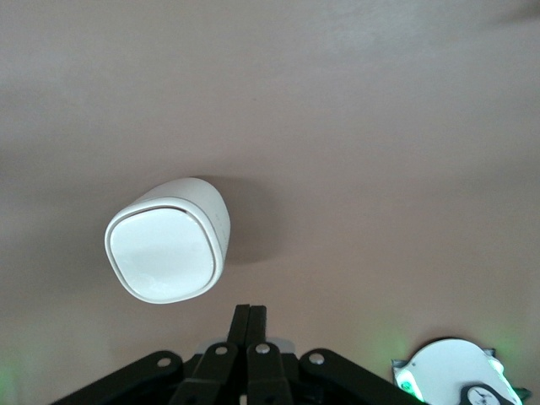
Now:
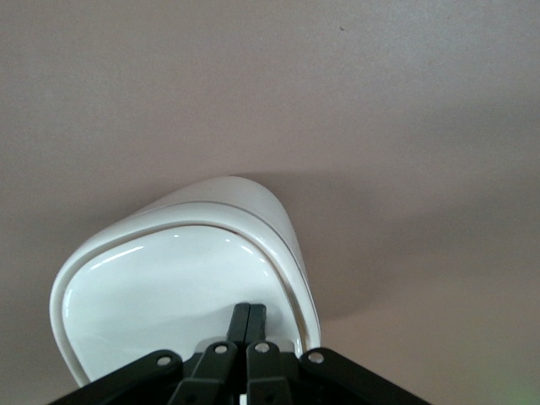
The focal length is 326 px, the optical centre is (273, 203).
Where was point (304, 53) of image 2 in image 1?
[233, 113]
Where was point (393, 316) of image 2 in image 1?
[287, 262]
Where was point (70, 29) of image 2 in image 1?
[104, 94]
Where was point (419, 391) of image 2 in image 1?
[305, 307]
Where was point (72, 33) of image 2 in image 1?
[105, 96]
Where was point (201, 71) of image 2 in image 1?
[176, 120]
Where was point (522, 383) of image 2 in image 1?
[364, 304]
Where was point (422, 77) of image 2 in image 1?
[298, 128]
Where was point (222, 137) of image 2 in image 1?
[188, 156]
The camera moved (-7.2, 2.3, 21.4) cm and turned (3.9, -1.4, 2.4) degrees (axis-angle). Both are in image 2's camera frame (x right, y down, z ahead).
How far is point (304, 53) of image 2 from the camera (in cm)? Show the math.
In image 1: (233, 113)
Lens distortion: small
Corrected for the turn = (233, 113) rotated by (-3.9, 1.4, -2.4) degrees = (238, 138)
Disparity in y = 138 - 53 = 85 px
Pixels from centre = 138 - 203 = -65 px
Depth = (focal length * move down - pixels from centre * move ahead) / disparity = (326 * 2.3 - (-65) * 21.4) / 85 = (749.8 - (-1391)) / 85 = 2140.8 / 85 = 25.2 cm
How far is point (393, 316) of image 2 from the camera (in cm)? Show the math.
In image 1: (287, 262)
Lens distortion: small
Corrected for the turn = (287, 262) rotated by (-3.9, 1.4, -2.4) degrees = (298, 285)
Disparity in x = 298 - 393 = -95 px
Pixels from centre = 298 - 273 = 25 px
Depth = (focal length * move right - pixels from centre * move ahead) / disparity = (326 * (-7.2) - 25 * 21.4) / (-95) = (-2347.2 - 535) / (-95) = -2882.2 / (-95) = 30.3 cm
